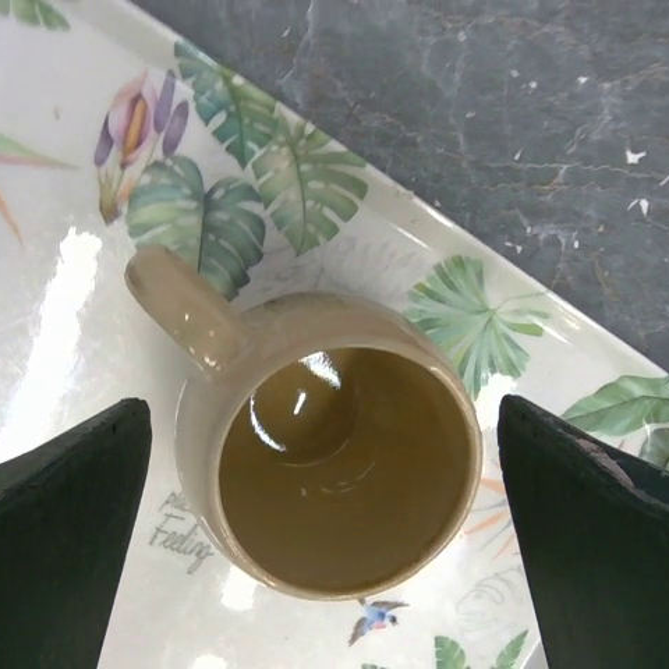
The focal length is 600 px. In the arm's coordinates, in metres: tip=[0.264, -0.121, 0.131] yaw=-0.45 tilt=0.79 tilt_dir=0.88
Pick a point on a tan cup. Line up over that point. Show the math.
Tan cup: at (342, 474)
Spot straight below the gripper: (260, 347)
Gap right in the picture ≈ 0.024 m
Gap up in the picture ≈ -0.044 m
Picture right, in the arm's axes = (cos(yaw), sin(yaw)) = (cos(-0.45), sin(-0.45)) = (0.900, -0.435)
Picture up, in the arm's axes = (-sin(yaw), cos(yaw)) = (0.435, 0.900)
Move = gap right × picture right + gap up × picture up = 0.024 × (0.900, -0.435) + (-0.044) × (0.435, 0.900) = (0.002, -0.050) m
New position = tip + move = (0.264, -0.121) + (0.002, -0.050) = (0.266, -0.171) m
Distance to move = √(0.002² + (-0.050)²) = 0.050 m
Lined up before moving (within 0.02 m)? 0.050 ≥ 0.02, so no
